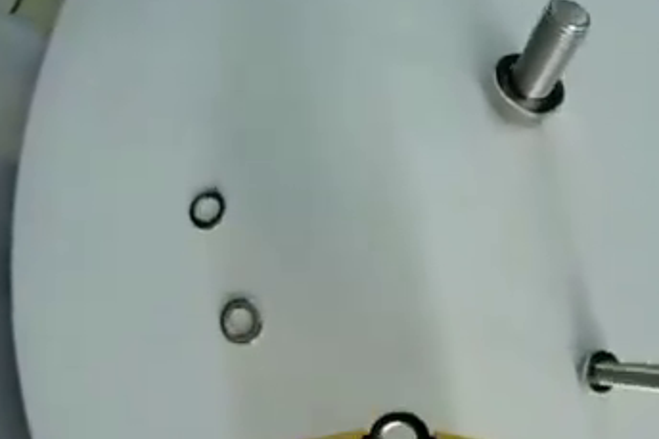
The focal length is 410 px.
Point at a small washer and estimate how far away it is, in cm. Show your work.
Position in the image: (242, 317)
Edge pixels: (241, 296), (241, 344)
Size in the image = 344 - 296 = 48 px
True size ≈ 2.0 cm
Distance = focal length · true size / size in the image = 410 · 2.0 / 48 = 17.1 cm
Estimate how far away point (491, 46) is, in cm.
19.0
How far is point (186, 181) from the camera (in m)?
0.17
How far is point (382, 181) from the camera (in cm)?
17.3
